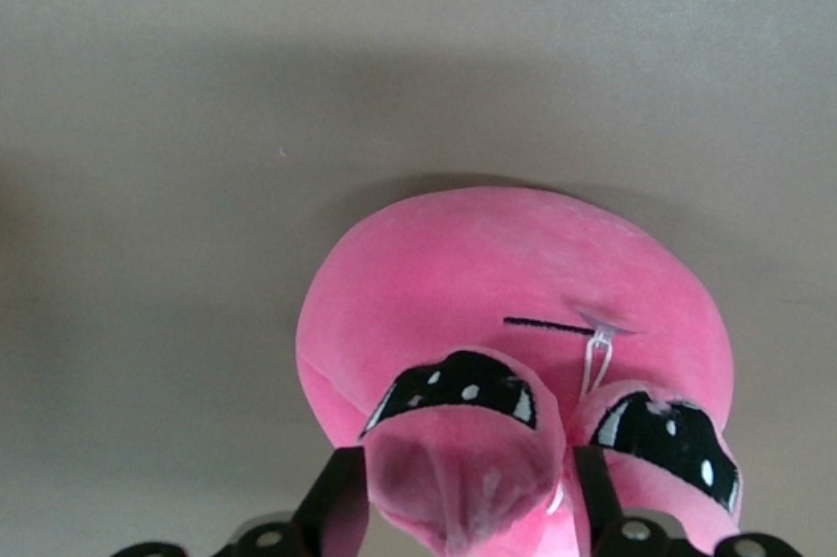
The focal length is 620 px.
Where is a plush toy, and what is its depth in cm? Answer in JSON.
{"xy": [489, 329], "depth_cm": 20.4}
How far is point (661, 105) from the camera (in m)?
0.29
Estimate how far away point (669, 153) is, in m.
0.30
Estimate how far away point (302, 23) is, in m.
0.29
